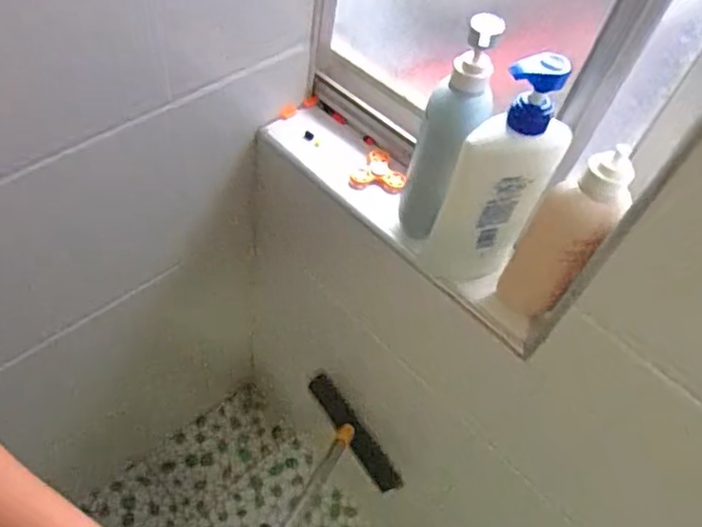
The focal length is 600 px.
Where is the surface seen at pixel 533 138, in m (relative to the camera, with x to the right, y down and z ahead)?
(0.159, -0.111, 0.557)

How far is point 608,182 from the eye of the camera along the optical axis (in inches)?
21.18

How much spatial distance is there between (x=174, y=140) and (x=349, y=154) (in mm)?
232

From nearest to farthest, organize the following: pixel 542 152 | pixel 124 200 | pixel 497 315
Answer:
pixel 542 152 → pixel 497 315 → pixel 124 200

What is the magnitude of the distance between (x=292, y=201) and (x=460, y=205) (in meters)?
0.342

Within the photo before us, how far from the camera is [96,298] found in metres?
0.828

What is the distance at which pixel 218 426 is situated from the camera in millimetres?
1353

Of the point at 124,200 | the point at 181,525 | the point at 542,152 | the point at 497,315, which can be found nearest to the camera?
the point at 542,152

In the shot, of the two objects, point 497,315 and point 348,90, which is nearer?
point 497,315

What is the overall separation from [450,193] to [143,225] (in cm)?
43.0

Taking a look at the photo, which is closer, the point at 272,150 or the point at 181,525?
the point at 272,150

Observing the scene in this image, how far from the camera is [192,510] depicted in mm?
1237

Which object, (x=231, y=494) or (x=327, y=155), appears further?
(x=231, y=494)

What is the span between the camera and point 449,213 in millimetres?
654

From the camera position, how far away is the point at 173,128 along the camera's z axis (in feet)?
2.362

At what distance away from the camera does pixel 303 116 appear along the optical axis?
0.852m

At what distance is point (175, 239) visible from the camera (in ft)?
2.793

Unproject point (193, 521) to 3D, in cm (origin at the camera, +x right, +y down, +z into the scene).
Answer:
(-32.8, 53.7, 122.2)

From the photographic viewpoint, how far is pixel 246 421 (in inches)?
53.74

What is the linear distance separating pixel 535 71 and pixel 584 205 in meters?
0.125

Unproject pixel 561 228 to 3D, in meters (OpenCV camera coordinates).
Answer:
(0.190, -0.033, 0.581)

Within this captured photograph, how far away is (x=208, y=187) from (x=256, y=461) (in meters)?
0.725

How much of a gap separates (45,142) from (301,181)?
0.385 m
